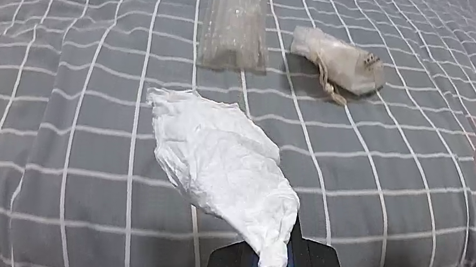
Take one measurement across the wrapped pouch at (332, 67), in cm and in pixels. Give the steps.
Physical span ~ 10.0 cm
Edge pixels: (289, 47), (378, 89)
Span in pixels = sqrt((378 - 289)**2 + (89 - 47)**2) = 98 px
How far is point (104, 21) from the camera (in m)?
0.35
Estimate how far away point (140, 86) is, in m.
0.29
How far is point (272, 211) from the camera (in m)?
0.11
